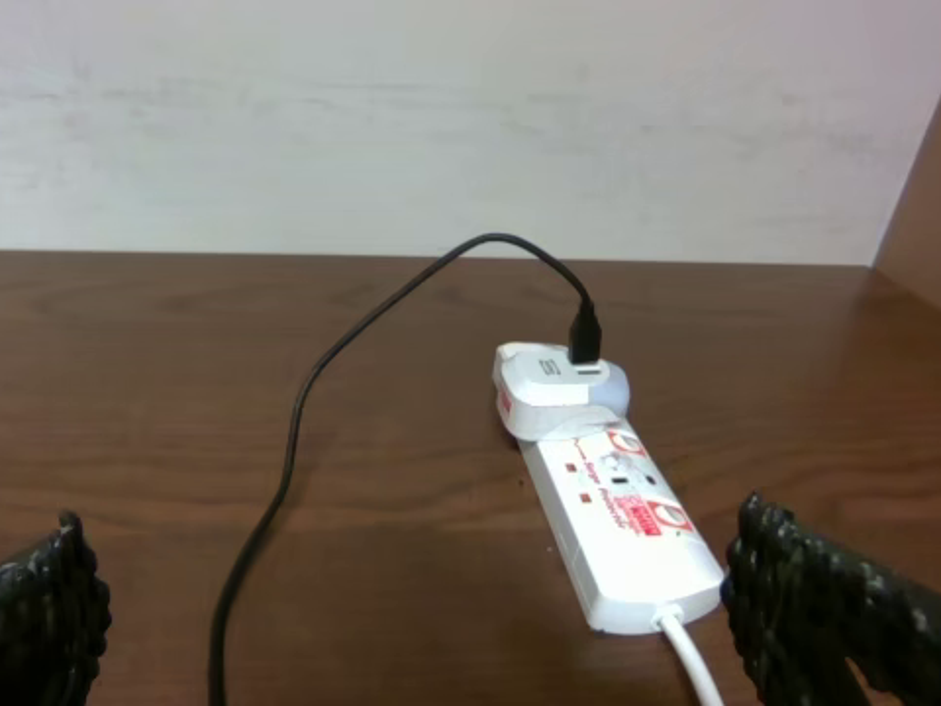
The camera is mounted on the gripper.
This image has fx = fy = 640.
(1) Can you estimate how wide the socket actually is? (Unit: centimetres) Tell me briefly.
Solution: Around 6.4 cm, I'd say.
